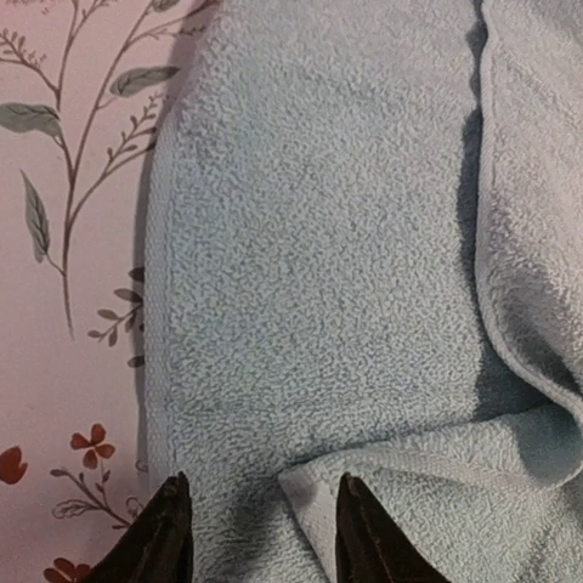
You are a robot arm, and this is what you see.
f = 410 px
The distance from the fingertips to the towel near (340,243) is 75 millimetres.
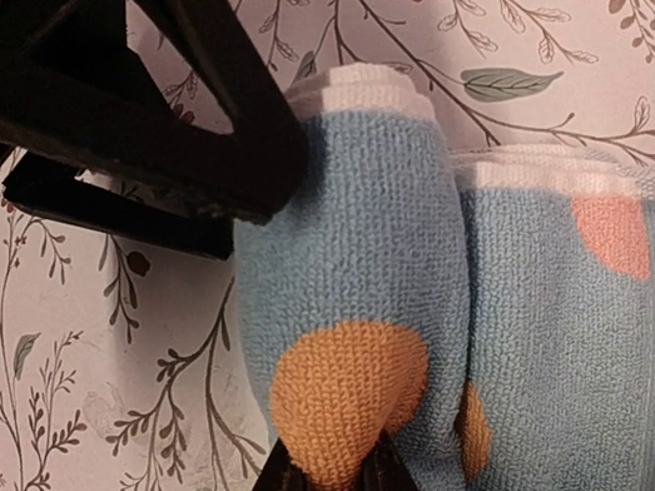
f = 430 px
The distance from the fingertips to the roll near (330,485) is 24 millimetres.
